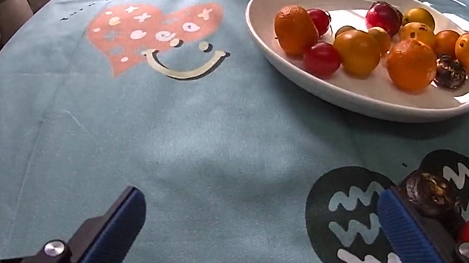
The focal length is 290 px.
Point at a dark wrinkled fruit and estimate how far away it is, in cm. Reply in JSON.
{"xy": [450, 74], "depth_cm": 22.1}
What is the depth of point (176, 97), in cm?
22.3
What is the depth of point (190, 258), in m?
0.14
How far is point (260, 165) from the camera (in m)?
0.18
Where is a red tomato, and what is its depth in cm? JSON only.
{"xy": [322, 59], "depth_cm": 22.5}
